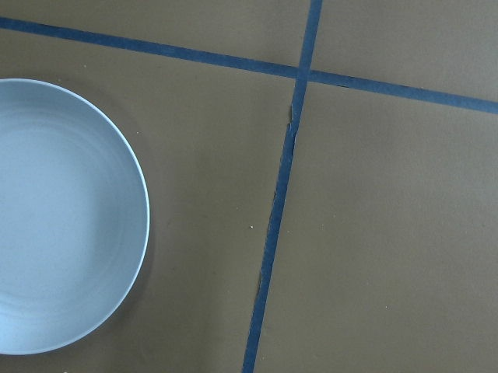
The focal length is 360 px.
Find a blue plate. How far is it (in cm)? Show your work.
Pixel: (75, 217)
Opposite edges: (74, 94), (74, 340)
Size in pixels = 340 − 94 = 246 px
Actual size ≈ 20.6 cm
Depth = focal length × actual size / size in pixels = 360 × 20.6 / 246 = 30.1 cm
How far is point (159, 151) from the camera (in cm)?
32.1
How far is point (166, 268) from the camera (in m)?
0.321
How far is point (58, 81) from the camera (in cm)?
32.3
